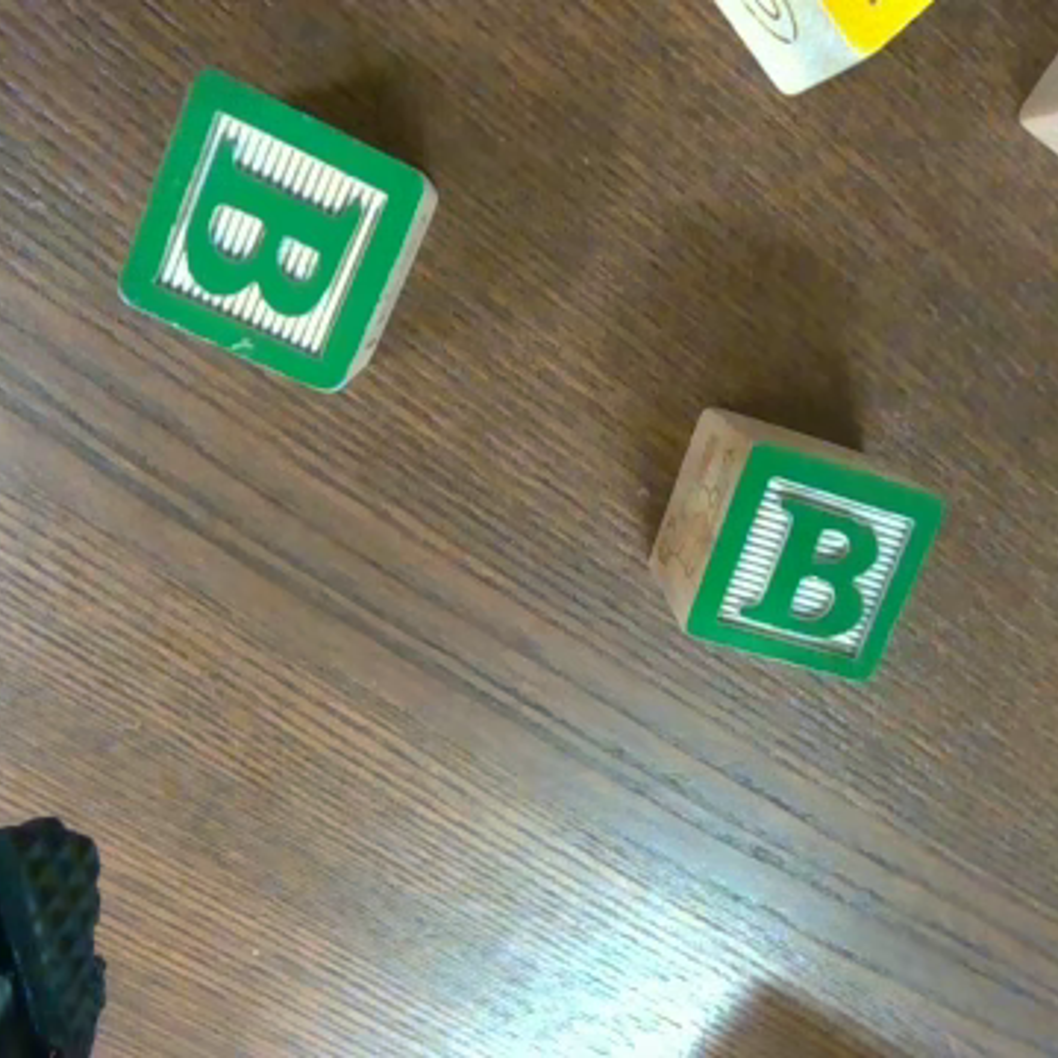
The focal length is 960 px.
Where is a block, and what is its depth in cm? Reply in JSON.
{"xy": [286, 210], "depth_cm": 11.7}
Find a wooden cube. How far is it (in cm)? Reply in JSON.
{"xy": [803, 54], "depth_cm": 13.3}
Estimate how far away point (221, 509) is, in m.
0.157
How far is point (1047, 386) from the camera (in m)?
0.162
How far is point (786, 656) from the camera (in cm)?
13.9
